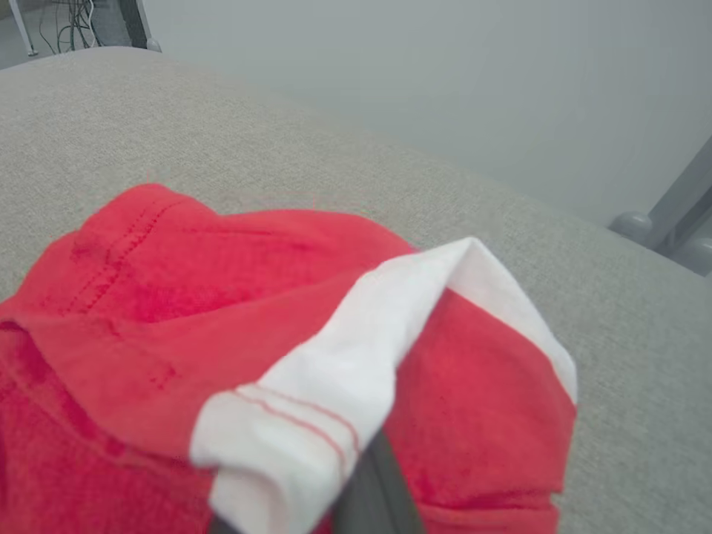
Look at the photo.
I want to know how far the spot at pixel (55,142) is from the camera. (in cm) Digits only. 25.0
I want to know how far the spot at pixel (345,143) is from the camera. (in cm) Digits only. 30.3
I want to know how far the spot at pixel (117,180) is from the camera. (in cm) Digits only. 22.2
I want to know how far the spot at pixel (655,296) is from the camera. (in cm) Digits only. 21.5
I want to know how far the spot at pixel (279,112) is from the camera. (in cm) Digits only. 33.8
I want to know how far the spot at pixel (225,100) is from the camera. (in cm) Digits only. 34.5
